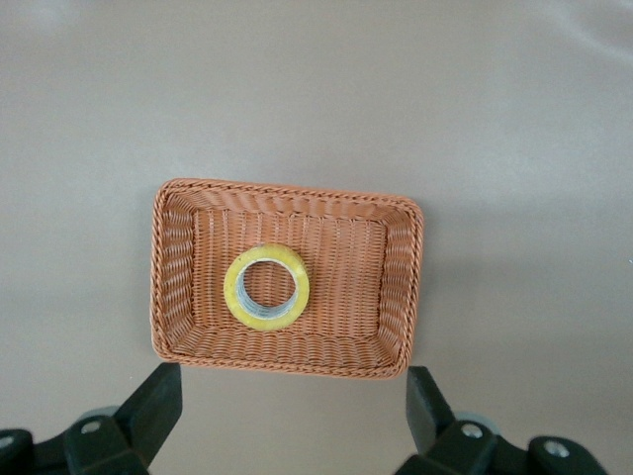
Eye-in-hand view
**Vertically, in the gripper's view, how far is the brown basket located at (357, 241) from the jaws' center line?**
up by 2.8 centimetres

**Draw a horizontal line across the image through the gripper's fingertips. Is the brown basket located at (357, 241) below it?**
no

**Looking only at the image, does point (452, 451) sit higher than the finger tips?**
no

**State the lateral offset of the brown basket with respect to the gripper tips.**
right by 6.4 centimetres

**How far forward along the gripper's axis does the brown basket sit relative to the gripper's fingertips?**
38.8 centimetres

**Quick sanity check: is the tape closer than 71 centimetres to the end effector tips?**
yes

